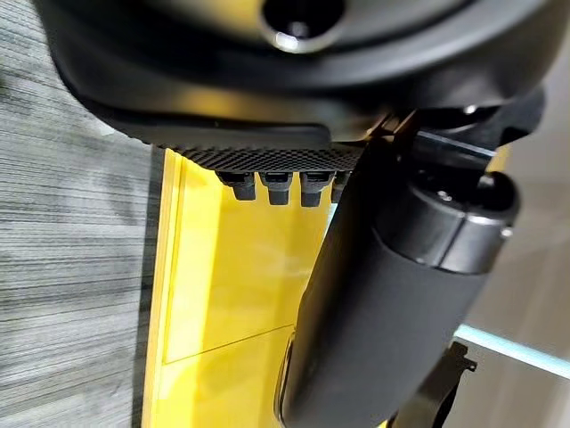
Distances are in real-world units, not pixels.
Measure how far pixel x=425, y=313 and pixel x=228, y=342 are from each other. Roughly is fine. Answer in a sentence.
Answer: The distance is about 0.65 m.
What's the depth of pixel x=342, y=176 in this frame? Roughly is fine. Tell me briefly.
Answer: 0.15 m from the camera.
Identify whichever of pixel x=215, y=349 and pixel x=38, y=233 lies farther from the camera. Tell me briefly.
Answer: Farther: pixel x=215, y=349
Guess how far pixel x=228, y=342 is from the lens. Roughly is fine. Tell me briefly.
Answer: Approximately 0.64 m.
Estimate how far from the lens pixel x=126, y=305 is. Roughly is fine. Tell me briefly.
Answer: Looks like 0.62 m.
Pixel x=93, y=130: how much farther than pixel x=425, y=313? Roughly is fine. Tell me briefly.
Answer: About 0.44 m further away.
